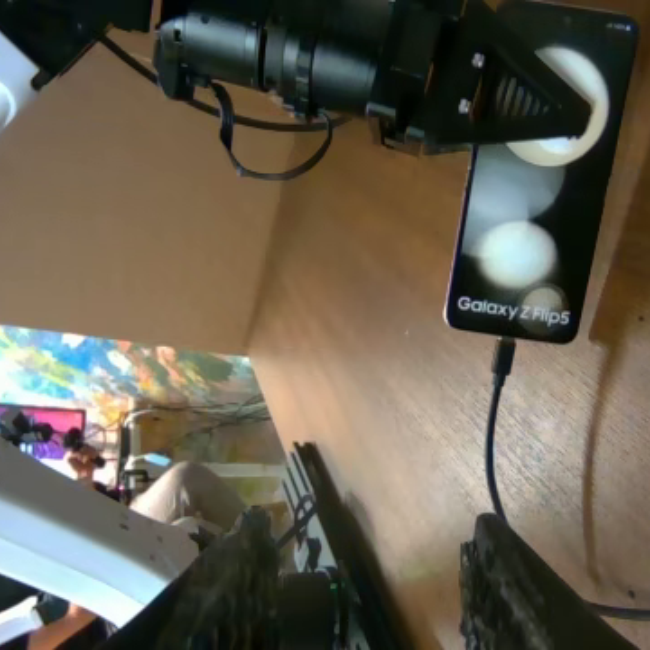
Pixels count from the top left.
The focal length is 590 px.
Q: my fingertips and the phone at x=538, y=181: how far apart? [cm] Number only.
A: 24.0
